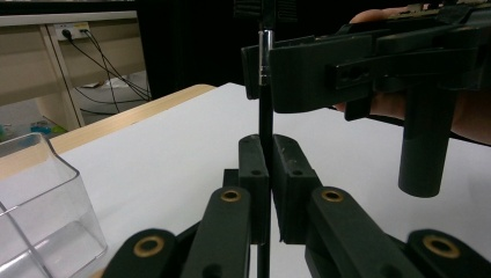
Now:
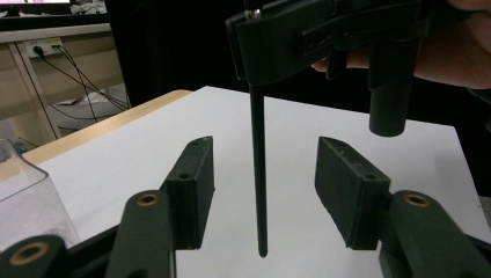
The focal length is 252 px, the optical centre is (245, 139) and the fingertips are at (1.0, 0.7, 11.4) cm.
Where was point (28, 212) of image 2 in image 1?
[58, 209]
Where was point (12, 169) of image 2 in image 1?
[39, 154]
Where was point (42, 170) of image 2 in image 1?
[73, 168]
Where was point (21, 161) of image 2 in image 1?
[53, 156]
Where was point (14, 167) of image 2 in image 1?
[42, 152]
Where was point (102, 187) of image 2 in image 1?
[125, 181]
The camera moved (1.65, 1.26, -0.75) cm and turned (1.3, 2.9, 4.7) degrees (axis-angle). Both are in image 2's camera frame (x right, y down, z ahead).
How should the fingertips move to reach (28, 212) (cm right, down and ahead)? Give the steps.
In image 1: (58, 209)
Lens distortion: small
With the camera's turn undone = (58, 209) rotated by (-1.3, -2.9, -4.7) degrees = (43, 235)
Parallax in y = 235 - 212 = 23 px
Pixels from centre = 235 - 139 = 96 px
Depth = (focal length · move down - pixels from centre · move ahead) / parallax = (252 · 1.26 - 96 · (-0.75)) / 23 = (317.52 - (-72)) / 23 = 389.52 / 23 = 16.9 cm
Right of the camera ≈ -14.7 cm
Down from the camera ≈ 5.0 cm
From the fingertips = (right, down, depth) - fingertips = (-14.7, 5.0, 16.9) - (1.0, 0.7, 11.4) = (-15.7, 4.3, 5.5) cm
Between the fingers? no
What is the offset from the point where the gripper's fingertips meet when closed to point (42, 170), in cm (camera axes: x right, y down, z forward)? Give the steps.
In image 1: (73, 168)
Lens distortion: small
With the camera's turn undone = (73, 168) rotated by (-1.3, -2.9, -4.7) degrees = (56, 190)
Parallax in y = 190 - 170 = 20 px
Pixels from centre = 190 - 139 = 51 px
Depth = (focal length · move down - pixels from centre · move ahead) / parallax = (252 · 1.26 - 51 · (-0.75)) / 20 = (317.52 - (-38.25)) / 20 = 355.77 / 20 = 17.8 cm
Right of the camera ≈ -14.5 cm
Down from the camera ≈ 2.3 cm
From the fingertips = (right, down, depth) - fingertips = (-14.5, 2.3, 17.8) - (1.0, 0.7, 11.4) = (-15.5, 1.6, 6.4) cm
Between the fingers? no
